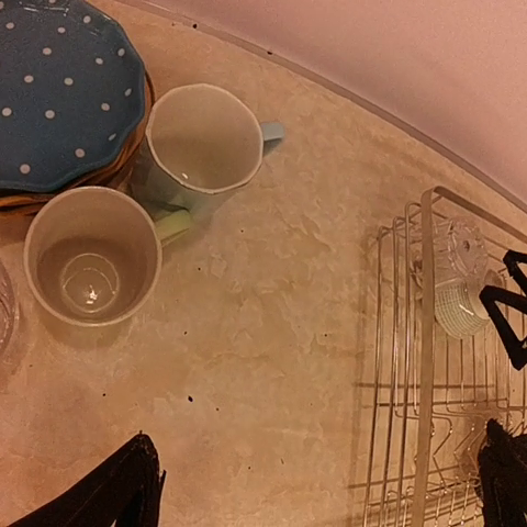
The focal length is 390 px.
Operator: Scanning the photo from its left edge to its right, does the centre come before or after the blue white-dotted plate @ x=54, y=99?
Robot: after
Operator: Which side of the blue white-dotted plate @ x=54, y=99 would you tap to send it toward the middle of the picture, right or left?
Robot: left
